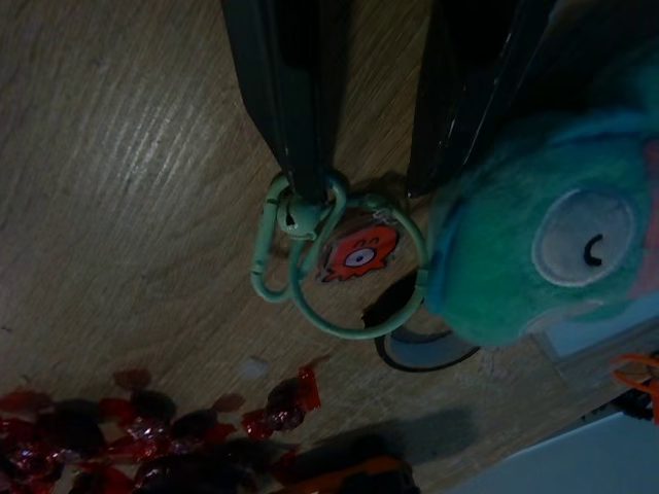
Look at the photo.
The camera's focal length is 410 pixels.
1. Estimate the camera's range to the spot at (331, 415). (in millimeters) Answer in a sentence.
The estimated depth of the spot at (331, 415) from the camera is 207 millimeters.
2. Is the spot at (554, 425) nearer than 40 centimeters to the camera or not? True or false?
True
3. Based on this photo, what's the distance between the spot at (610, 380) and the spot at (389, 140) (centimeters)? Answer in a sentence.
distance from the spot at (610, 380) to the spot at (389, 140) is roughly 19.9 centimeters
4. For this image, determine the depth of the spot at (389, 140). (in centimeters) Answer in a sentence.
In this image, the depth of the spot at (389, 140) is roughly 11.4 centimeters.
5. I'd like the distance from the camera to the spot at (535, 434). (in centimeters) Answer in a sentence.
The estimated depth of the spot at (535, 434) from the camera is 25.7 centimeters.
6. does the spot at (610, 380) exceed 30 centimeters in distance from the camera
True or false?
False
